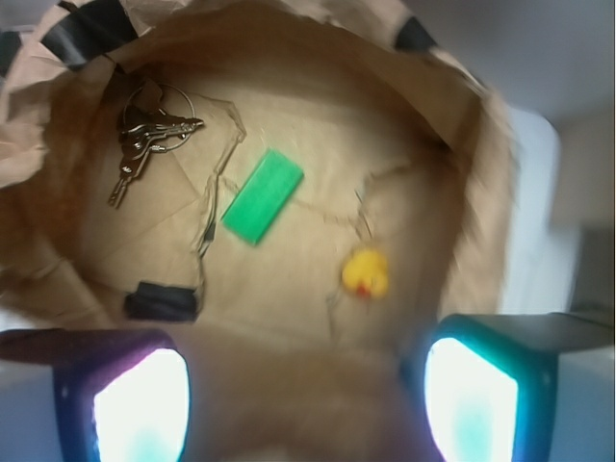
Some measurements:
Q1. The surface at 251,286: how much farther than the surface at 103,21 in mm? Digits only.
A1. 101

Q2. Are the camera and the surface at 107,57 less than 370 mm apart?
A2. yes

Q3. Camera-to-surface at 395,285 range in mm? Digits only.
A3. 226

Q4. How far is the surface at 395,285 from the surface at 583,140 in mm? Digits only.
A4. 165

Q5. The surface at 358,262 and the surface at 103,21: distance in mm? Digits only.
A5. 185

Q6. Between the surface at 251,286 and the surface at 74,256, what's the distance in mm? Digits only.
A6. 130

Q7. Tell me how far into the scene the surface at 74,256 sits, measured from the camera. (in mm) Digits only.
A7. 221

